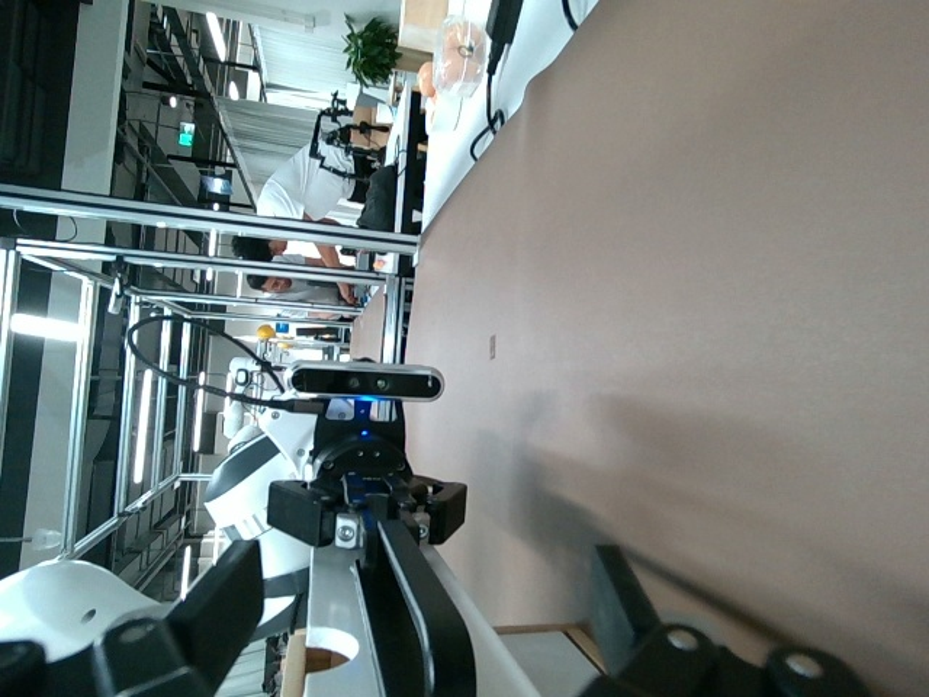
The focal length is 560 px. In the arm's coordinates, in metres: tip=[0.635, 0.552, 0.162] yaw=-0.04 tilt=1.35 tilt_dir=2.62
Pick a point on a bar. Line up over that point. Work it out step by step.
Bar: at (414, 596)
Going straight down, the gripper lands at: (872, 547)
Error right in the picture ~ -0.045 m
Error up in the picture ~ -0.014 m
Picture right, in the arm's axes = (cos(yaw), sin(yaw)) = (cos(-0.04), sin(-0.04)) = (0.999, -0.040)
Picture up, in the arm's axes = (-sin(yaw), cos(yaw)) = (0.040, 0.999)
Move = error right * picture right + error up * picture up = -0.045 * (0.999, -0.040) + (-0.014) * (0.040, 0.999) = (-0.046, -0.012) m
Goal = tip + move = (0.635, 0.552) + (-0.046, -0.012) = (0.589, 0.540) m
Distance to move = sqrt((-0.046)**2 + (-0.012)**2) = 0.048 m
Lined up before moving (within 0.02 m)? 0.048 >= 0.02, so no
